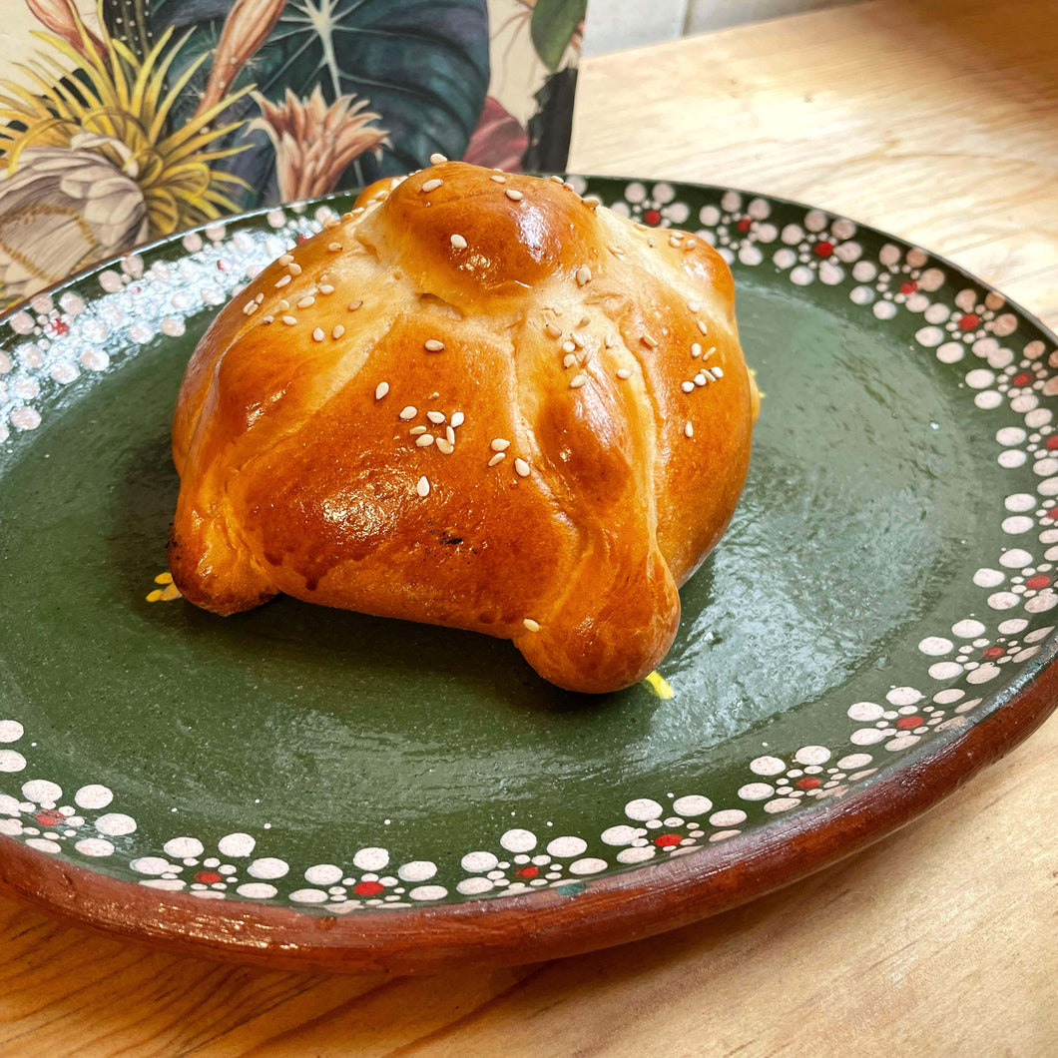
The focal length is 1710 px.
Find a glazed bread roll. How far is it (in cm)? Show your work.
Pixel: (470, 424)
Edge pixels: (174, 441), (754, 407)
Span in pixels = √((754 − 174)² + (441 − 407)²) = 581 px
Physical span ≈ 11.5 cm
Distance = focal length × physical span / span in pixels = 1710 × 11.5 / 581 = 33.8 cm
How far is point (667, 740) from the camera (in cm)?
33.2
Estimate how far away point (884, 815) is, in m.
0.30
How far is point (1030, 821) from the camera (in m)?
0.33
